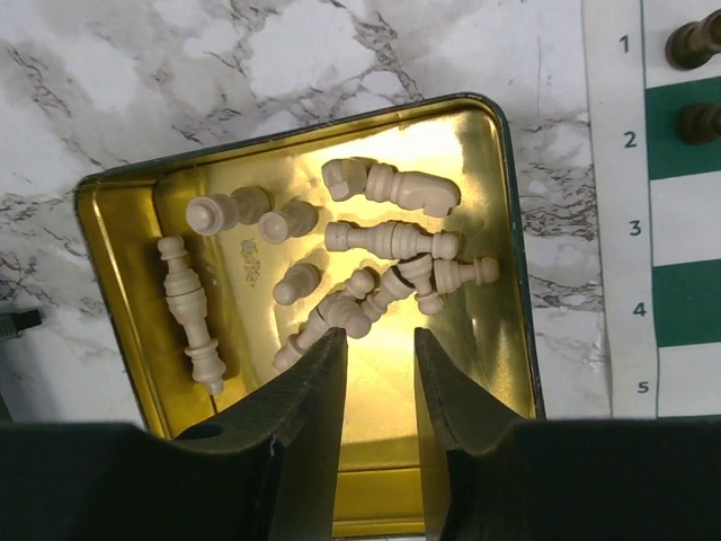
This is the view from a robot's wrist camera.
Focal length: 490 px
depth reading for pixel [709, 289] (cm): 20
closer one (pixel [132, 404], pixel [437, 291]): pixel [437, 291]
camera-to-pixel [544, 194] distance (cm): 21
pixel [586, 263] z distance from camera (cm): 21
